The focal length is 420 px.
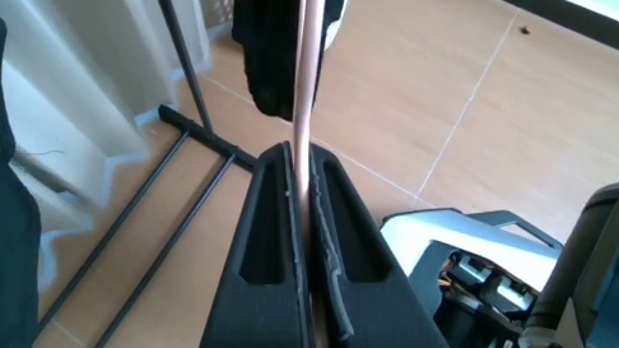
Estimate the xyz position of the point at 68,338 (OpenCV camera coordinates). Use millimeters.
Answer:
(-668, 455, 1081)

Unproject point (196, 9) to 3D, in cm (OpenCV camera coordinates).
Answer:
(-32.3, -46.9, 116.2)

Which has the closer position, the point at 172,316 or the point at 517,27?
the point at 172,316

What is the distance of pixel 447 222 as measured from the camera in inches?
38.80

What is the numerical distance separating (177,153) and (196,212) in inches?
8.19

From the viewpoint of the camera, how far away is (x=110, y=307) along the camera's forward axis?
111.5cm

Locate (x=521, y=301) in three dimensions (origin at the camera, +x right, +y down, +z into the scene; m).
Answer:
(0.478, 0.290, 0.997)

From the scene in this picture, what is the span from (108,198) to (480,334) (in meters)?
1.07

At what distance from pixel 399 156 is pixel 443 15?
593mm

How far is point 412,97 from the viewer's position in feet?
4.64

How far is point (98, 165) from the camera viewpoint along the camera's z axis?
3.811 ft

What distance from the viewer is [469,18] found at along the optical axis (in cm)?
154.9

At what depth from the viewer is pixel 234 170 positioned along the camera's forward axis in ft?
4.19

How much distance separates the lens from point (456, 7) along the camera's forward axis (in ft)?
5.15

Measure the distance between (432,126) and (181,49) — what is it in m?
0.85

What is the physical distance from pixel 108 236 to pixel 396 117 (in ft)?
3.16

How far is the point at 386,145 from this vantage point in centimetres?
134.2

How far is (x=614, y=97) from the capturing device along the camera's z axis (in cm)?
143.0

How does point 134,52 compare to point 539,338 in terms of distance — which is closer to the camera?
point 539,338

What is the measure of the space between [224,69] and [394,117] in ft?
1.93

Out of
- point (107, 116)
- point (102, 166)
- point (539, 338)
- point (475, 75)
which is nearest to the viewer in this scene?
point (539, 338)

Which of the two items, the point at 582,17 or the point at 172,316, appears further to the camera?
the point at 582,17

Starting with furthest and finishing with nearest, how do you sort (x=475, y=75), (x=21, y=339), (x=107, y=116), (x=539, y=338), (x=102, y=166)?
(x=475, y=75) > (x=102, y=166) > (x=107, y=116) > (x=21, y=339) > (x=539, y=338)
